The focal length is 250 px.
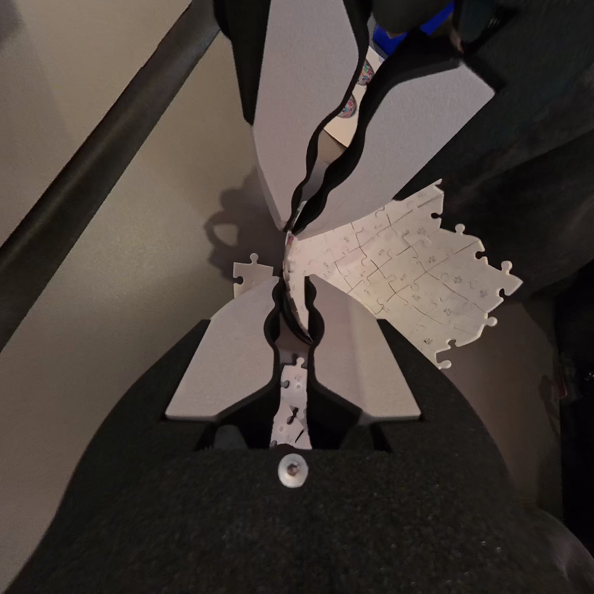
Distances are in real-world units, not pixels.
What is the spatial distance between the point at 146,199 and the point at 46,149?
0.051 meters

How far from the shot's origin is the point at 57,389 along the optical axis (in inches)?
4.82

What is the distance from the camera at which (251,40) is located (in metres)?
0.069

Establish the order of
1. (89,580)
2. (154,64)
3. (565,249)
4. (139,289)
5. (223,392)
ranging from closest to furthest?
1. (89,580)
2. (223,392)
3. (139,289)
4. (154,64)
5. (565,249)

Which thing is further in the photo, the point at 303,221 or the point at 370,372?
the point at 303,221

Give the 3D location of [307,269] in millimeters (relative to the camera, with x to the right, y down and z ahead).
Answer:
(7, -19, 174)

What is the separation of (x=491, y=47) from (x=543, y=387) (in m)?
0.454

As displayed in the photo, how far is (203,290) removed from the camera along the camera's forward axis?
161mm

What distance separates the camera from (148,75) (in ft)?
0.543

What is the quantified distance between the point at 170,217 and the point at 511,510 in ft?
0.617

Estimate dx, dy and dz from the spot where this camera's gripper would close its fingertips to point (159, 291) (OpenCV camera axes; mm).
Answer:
(-81, 6, 6)

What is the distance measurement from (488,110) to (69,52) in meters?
0.223

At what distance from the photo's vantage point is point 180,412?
63mm

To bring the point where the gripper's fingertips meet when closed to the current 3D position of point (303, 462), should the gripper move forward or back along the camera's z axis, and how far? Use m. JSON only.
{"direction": "back", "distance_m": 0.093}

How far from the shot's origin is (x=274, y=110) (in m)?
0.082

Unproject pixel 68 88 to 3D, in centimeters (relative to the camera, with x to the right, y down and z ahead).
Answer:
(-13.2, -12.0, 14.4)

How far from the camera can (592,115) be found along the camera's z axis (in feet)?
0.535

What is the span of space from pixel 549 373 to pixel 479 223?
27.7cm

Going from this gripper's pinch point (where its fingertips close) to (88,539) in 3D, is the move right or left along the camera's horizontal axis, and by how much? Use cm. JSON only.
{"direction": "left", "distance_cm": 3.3}

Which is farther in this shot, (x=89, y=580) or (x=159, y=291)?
(x=159, y=291)

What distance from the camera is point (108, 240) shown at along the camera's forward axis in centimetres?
14.1

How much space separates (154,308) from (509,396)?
396mm

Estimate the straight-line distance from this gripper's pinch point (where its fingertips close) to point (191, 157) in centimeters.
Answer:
11.5

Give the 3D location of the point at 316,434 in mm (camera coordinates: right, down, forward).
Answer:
(14, 97, 176)

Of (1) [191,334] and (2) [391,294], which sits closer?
(1) [191,334]

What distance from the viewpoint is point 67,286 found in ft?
0.427

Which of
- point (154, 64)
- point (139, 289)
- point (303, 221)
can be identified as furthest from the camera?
point (154, 64)
